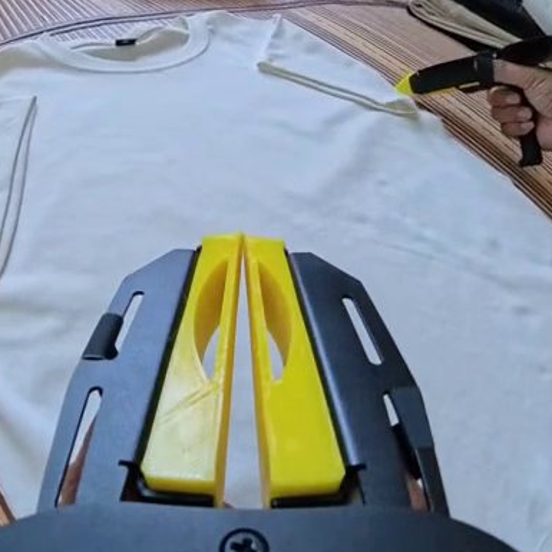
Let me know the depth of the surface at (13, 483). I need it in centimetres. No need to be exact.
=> around 20cm
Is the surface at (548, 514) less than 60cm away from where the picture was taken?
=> yes
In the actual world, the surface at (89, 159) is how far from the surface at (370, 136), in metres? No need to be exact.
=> around 0.35m
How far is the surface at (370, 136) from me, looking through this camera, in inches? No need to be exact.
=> around 20in
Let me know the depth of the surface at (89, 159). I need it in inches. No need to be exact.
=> around 14in
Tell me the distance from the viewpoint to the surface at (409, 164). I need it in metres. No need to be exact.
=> around 0.50m
